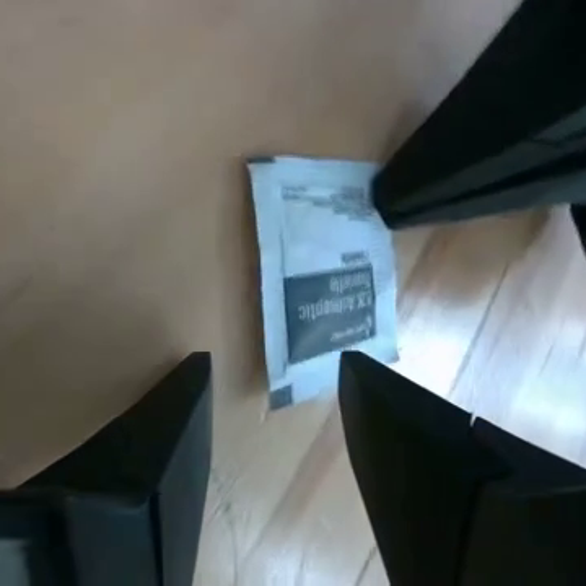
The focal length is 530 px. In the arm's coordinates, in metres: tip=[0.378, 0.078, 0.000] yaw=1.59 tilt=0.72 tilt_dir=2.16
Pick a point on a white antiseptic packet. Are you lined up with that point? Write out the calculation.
White antiseptic packet: pixel (326, 243)
Where the gripper would land if lowered vertically: (252, 375)
Offset right in the picture ≈ 0.022 m
Offset up in the picture ≈ 0.031 m
Picture right, in the arm's axes = (cos(yaw), sin(yaw)) = (cos(1.59), sin(1.59)) = (-0.019, 1.000)
Picture up, in the arm's axes = (-sin(yaw), cos(yaw)) = (-1.000, -0.019)
Move = offset right × picture right + offset up × picture up = 0.022 × (-0.019, 1.000) + 0.031 × (-1.000, -0.019) = (-0.031, 0.021) m
New position = tip + move = (0.378, 0.078) + (-0.031, 0.021) = (0.347, 0.099) m
Distance to move = √((-0.031)² + 0.021²) = 0.037 m
Lined up (within 0.02 m)? 0.037 ≥ 0.02, so no
